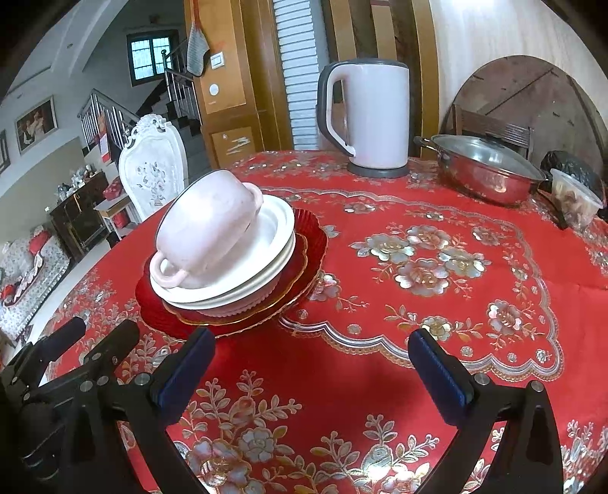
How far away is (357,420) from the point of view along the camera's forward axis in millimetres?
132

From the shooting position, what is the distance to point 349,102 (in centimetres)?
37.5

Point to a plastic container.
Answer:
(576, 197)

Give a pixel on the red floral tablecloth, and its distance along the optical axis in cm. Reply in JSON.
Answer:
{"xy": [437, 304], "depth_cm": 19.7}

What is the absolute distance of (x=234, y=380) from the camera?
0.539ft

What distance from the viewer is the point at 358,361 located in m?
0.17

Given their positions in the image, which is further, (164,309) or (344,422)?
(164,309)

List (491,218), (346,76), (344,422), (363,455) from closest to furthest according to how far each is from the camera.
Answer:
1. (363,455)
2. (344,422)
3. (491,218)
4. (346,76)

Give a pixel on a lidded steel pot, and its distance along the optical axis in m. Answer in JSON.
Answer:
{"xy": [483, 171], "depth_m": 0.292}

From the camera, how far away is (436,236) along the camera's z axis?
27.5 centimetres

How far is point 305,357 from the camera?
6.96 inches

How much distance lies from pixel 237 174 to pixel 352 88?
357 millimetres

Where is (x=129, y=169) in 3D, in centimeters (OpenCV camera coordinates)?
(-83.0, -42.1, 77.3)

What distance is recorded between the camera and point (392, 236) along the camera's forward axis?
284mm

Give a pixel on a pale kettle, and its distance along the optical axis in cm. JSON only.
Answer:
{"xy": [374, 117], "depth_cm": 36.8}

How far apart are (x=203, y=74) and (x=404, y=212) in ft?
4.13

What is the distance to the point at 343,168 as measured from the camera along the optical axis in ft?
1.62

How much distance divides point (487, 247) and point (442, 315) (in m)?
0.15

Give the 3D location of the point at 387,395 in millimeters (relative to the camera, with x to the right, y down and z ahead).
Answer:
(56, 98, 144)

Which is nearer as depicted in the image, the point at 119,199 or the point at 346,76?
the point at 346,76

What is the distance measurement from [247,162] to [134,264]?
0.46 meters
